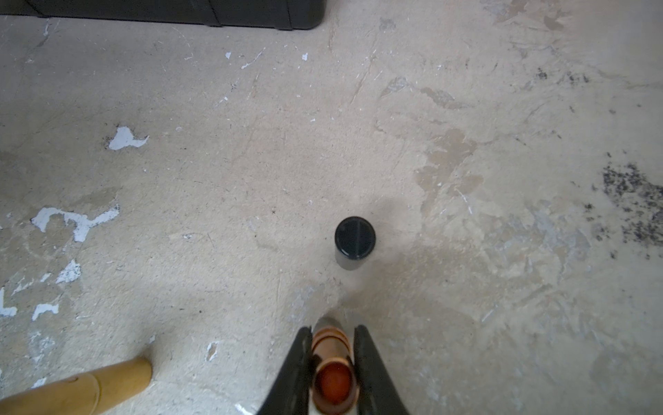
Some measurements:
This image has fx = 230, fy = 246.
Question: Can the hand, opened 4 centimetres, get around the black cap at column 355, row 239? (yes/no)
Answer: yes

Question: Measure the straight-line distance from the copper lipstick tube at column 333, row 384 to the tabletop at column 215, row 180. Report lengths in cm. Roughly is fine. Digits only.
Answer: 15

